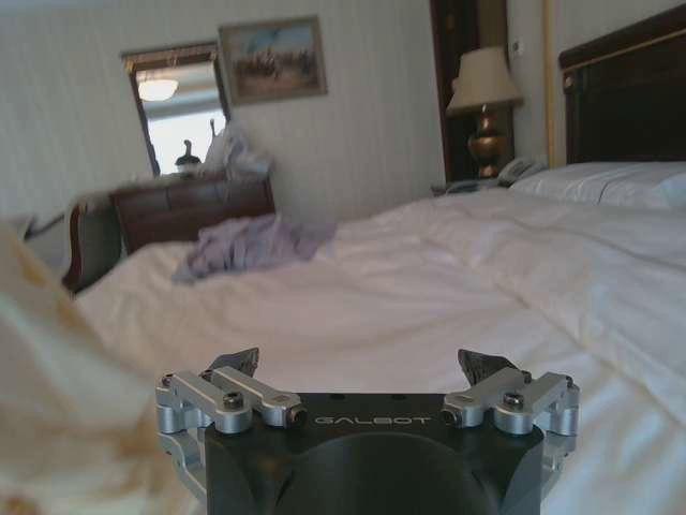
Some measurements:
Guess how far the spot at 133,121 is from the lens. Report lengths in meters.

3.37

Between the spot at 133,121 and the spot at 411,377, how far is it, in meters?

3.55

Estimate the distance between the camera and the spot at 235,156. Report lengths in meters.

3.10

How far from the camera would you say the spot at 158,342 is, in meters?

0.77

Can you tell me whether the spot at 411,377 or the spot at 376,279 is closer to the camera?

spot at 411,377

Could you estimate how far the spot at 121,86 is from the camera, in meters?

3.30

